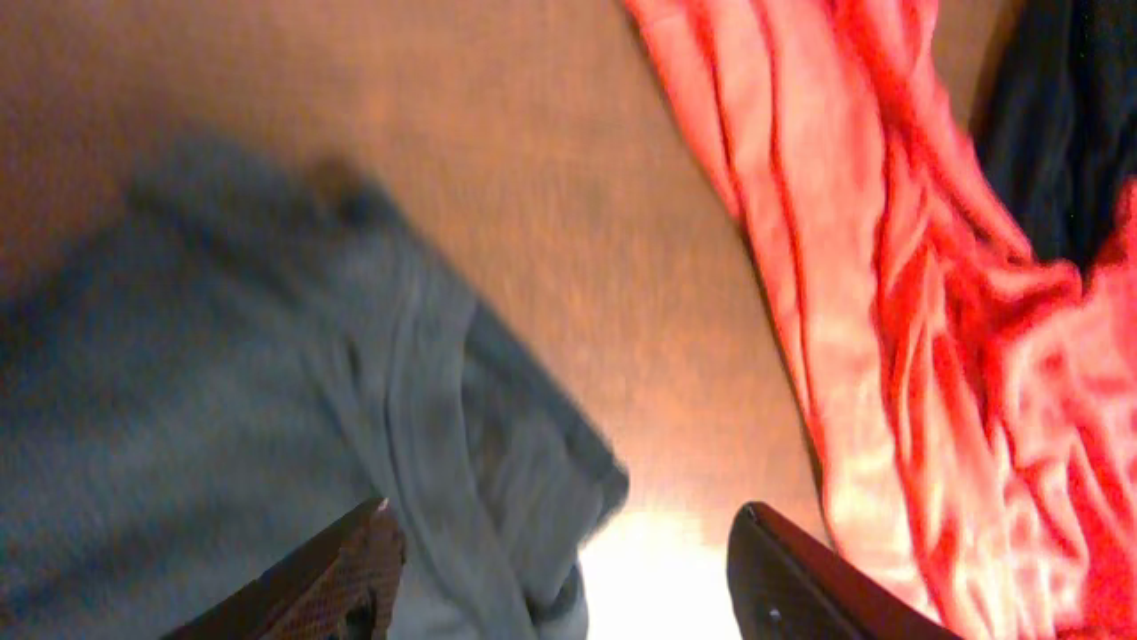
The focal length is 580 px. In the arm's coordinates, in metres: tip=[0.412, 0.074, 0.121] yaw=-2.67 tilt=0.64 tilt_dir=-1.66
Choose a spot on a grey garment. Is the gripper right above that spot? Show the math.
Grey garment: at (262, 370)
Going straight down, the gripper lands at: (435, 444)
Error right in the picture ≈ -0.059 m
Error up in the picture ≈ 0.027 m
Picture right, in the arm's axes = (cos(yaw), sin(yaw)) = (cos(-2.67), sin(-2.67)) = (-0.891, -0.454)
Picture up, in the arm's axes = (-sin(yaw), cos(yaw)) = (0.454, -0.891)
Move = error right × picture right + error up × picture up = -0.059 × (-0.891, -0.454) + 0.027 × (0.454, -0.891) = (0.065, 0.003) m
Goal = tip + move = (0.412, 0.074) + (0.065, 0.003) = (0.477, 0.077) m
Distance to move = √(0.065² + 0.003²) = 0.065 m
Lined up (within 0.02 m)? 0.065 ≥ 0.02, so no
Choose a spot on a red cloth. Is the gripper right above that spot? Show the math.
Red cloth: at (962, 358)
Going straight down, the gripper lands at: (435, 444)
Error right in the picture ≈ 0.266 m
Error up in the picture ≈ 0.036 m
Picture right, in the arm's axes = (cos(yaw), sin(yaw)) = (cos(-2.67), sin(-2.67)) = (-0.891, -0.454)
Picture up, in the arm's axes = (-sin(yaw), cos(yaw)) = (0.454, -0.891)
Move = error right × picture right + error up × picture up = 0.266 × (-0.891, -0.454) + 0.036 × (0.454, -0.891) = (-0.221, -0.153) m
Goal = tip + move = (0.412, 0.074) + (-0.221, -0.153) = (0.191, -0.079) m
Distance to move = √((-0.221)² + (-0.153)²) = 0.269 m
Lined up (within 0.02 m)? 0.269 ≥ 0.02, so no
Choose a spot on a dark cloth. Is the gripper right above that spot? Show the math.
Dark cloth: at (1056, 148)
Going straight down, the gripper lands at: (435, 444)
Error right in the picture ≈ 0.348 m
Error up in the picture ≈ 0.158 m
Picture right, in the arm's axes = (cos(yaw), sin(yaw)) = (cos(-2.67), sin(-2.67)) = (-0.891, -0.454)
Picture up, in the arm's axes = (-sin(yaw), cos(yaw)) = (0.454, -0.891)
Move = error right × picture right + error up × picture up = 0.348 × (-0.891, -0.454) + 0.158 × (0.454, -0.891) = (-0.238, -0.299) m
Goal = tip + move = (0.412, 0.074) + (-0.238, -0.299) = (0.174, -0.225) m
Distance to move = √((-0.238)² + (-0.299)²) = 0.382 m
Lined up (within 0.02 m)? 0.382 ≥ 0.02, so no
